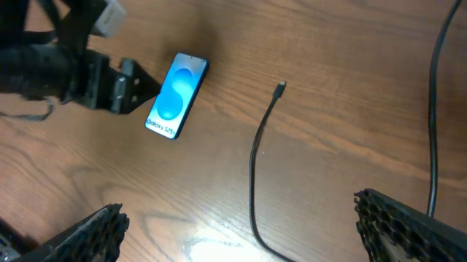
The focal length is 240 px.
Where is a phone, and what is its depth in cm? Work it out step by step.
Position in the image: (185, 76)
Edges: (160, 133), (194, 57)
Size in pixels = sqrt((194 - 160)^2 + (133 - 57)^2) = 83 px
Physical size ≈ 15.2 cm
Depth = focal length * physical size / size in pixels = 240 * 15.2 / 83 = 44.0 cm
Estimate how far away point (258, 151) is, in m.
0.374
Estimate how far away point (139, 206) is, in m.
0.420
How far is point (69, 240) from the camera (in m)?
0.066
